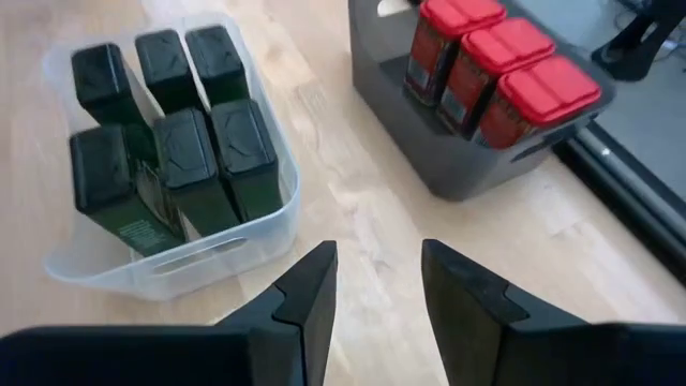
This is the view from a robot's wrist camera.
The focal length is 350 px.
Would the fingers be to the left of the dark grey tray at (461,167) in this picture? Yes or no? yes
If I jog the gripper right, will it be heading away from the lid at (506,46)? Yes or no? no
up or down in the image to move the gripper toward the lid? up
